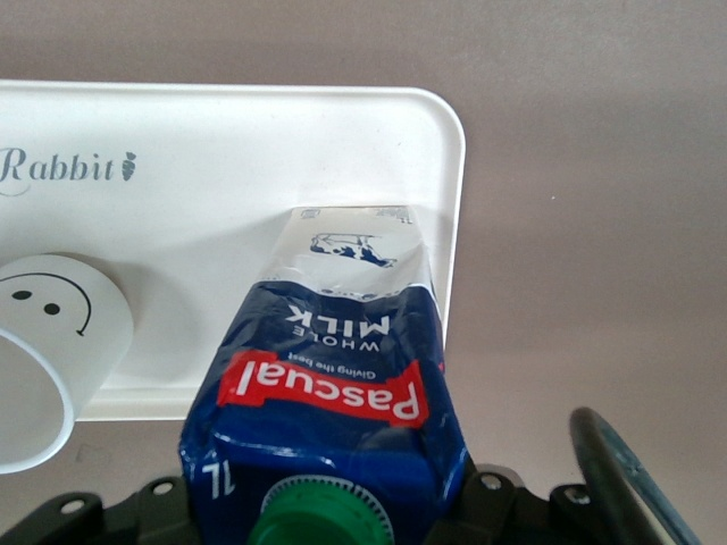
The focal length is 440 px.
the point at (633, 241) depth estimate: 0.29 meters.
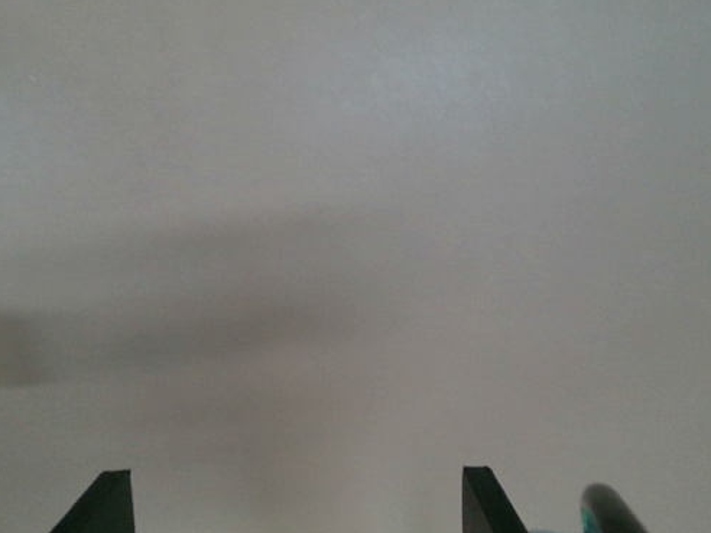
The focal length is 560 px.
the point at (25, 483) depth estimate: 0.66 meters.
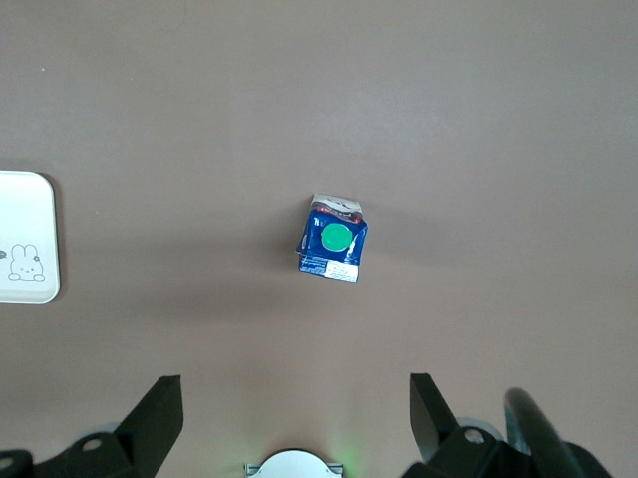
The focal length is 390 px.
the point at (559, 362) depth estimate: 0.69 meters.
